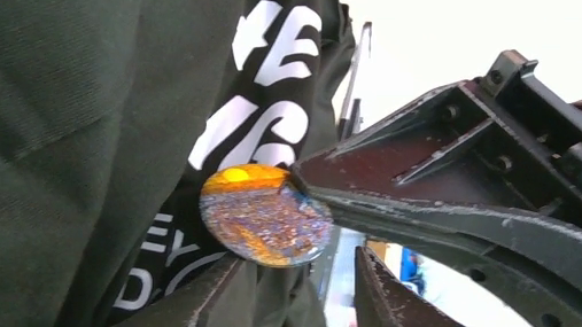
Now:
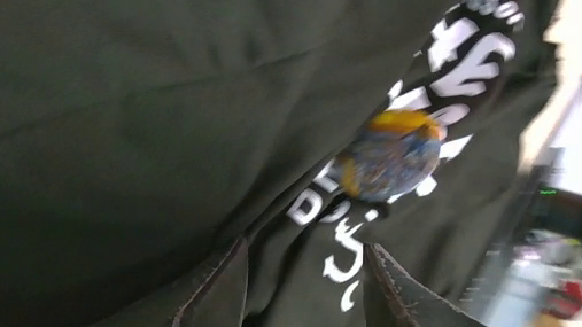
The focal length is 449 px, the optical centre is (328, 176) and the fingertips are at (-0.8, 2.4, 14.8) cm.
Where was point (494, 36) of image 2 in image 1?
[298, 10]
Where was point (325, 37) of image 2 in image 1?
[121, 93]
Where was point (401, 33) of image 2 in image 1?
[203, 40]
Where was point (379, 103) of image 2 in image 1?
[197, 135]
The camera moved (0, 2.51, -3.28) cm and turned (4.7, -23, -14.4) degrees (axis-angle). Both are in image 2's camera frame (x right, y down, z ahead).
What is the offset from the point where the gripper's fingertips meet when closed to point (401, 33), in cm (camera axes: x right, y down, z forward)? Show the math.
Same point in image 1: (203, 40)
Lens distortion: small
Corrected for the turn = (203, 40) rotated by (-4.7, 23, 14.4) degrees = (417, 78)
Shift in y = 78 - 33 = 45 px
Pixels from centre = 78 - 176 = -98 px
Depth = (focal length × move down - pixels from centre × move ahead) / shift = (449 × 2.51 - (-98) × (-3.28)) / 45 = (1126.99 - 321.44) / 45 = 805.55 / 45 = 17.9 cm
Right of the camera = (x - centre x) × depth / focal length = (401 - 328) × 17.9 / 449 = 2.9 cm
Down from the camera = (y - centre y) × depth / focal length = (33 - 176) × 17.9 / 449 = -5.7 cm
Offset = (right, down, depth) - fingertips = (2.9, -5.7, 17.9) - (-0.8, 2.4, 14.8) = (3.7, -8.1, 3.1) cm
Would the fingertips close on that exact spot? no
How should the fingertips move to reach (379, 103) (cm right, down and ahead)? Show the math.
Same point in image 1: (197, 135)
Lens distortion: small
Corrected for the turn = (197, 135) rotated by (-4.7, 23, 14.4) degrees = (389, 165)
Shift in y = 165 - 103 = 62 px
Pixels from centre = 165 - 176 = -11 px
Depth = (focal length × move down - pixels from centre × move ahead) / shift = (449 × 2.51 - (-11) × (-3.28)) / 62 = (1126.99 - 36.08) / 62 = 1090.91 / 62 = 17.6 cm
Right of the camera = (x - centre x) × depth / focal length = (379 - 328) × 17.6 / 449 = 2.0 cm
Down from the camera = (y - centre y) × depth / focal length = (103 - 176) × 17.6 / 449 = -2.9 cm
Offset = (right, down, depth) - fingertips = (2.0, -2.9, 17.6) - (-0.8, 2.4, 14.8) = (2.8, -5.3, 2.8) cm
Would the fingertips close on that exact spot? no
